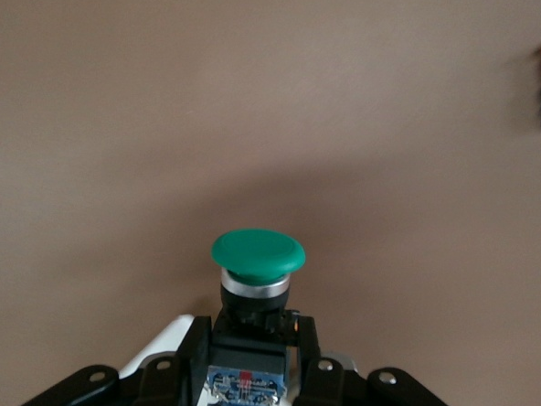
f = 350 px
**Question:** How far does point (x=183, y=203) lie from the point of view of this shot (mm)? Roughly is fine.
**Answer:** 410 millimeters

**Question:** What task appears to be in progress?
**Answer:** Possibly gripping or pressing a push button

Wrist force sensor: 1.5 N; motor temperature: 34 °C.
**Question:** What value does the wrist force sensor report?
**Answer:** 1.5 N

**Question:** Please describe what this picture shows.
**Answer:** A green mushroom-shaped push button with a silver collar and black base stands among black mechanical parts at the bottom of the view, in front of a plain brownish surface.

**Question:** is the camera less than 600 millimeters away from point (x=431, y=221)
(yes/no)
**Answer:** yes

**Question:** Is the green-capped button at (x=259, y=250) located more distant from the camera compared to point (x=156, y=133)? (yes/no)
**Answer:** no

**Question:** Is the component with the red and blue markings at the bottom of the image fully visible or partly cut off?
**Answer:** Partly cut off

